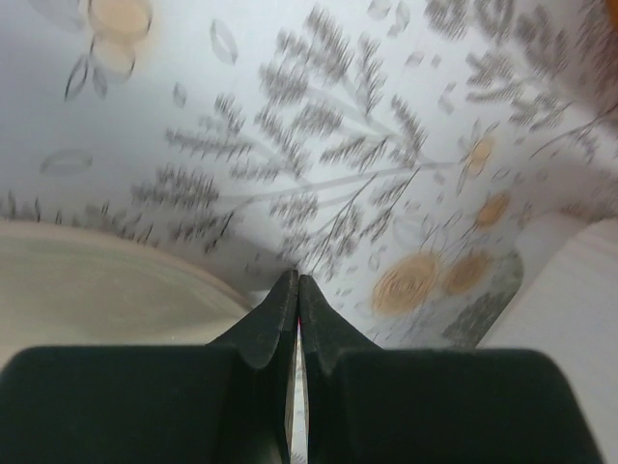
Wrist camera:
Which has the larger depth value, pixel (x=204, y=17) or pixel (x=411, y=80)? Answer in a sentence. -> Pixel (x=411, y=80) is more distant.
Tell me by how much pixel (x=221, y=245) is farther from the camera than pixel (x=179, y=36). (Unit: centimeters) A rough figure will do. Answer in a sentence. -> Depth difference is 4 centimetres.
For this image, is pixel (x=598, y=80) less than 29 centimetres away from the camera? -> yep
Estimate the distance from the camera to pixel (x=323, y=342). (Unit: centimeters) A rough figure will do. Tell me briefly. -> Looks like 8 centimetres.
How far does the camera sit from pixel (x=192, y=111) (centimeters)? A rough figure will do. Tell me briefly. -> About 10 centimetres from the camera.
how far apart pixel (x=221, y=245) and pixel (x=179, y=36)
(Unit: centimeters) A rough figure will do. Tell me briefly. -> 6 centimetres
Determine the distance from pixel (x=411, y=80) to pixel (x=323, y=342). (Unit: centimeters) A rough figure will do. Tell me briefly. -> Close to 9 centimetres.
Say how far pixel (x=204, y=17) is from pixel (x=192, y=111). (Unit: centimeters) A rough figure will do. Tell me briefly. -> approx 2 centimetres
